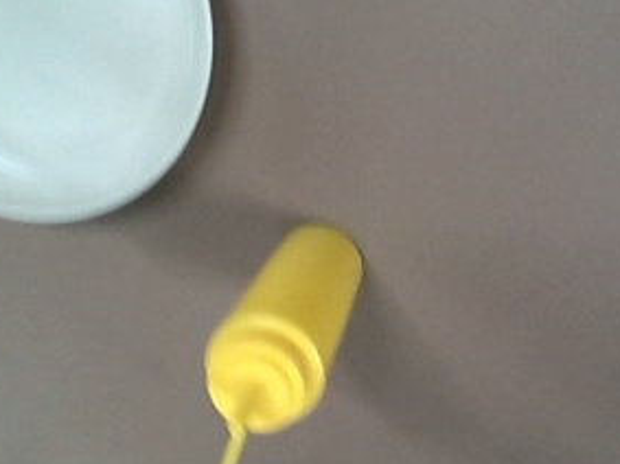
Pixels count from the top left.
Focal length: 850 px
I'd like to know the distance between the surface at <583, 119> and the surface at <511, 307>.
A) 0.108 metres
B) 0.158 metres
A)
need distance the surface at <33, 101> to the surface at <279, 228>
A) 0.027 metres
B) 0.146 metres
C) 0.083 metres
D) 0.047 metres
B)
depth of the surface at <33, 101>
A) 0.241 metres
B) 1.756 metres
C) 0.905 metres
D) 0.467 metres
D)
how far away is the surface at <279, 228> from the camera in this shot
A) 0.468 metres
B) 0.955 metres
A)
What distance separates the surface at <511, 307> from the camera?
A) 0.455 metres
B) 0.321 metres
A)
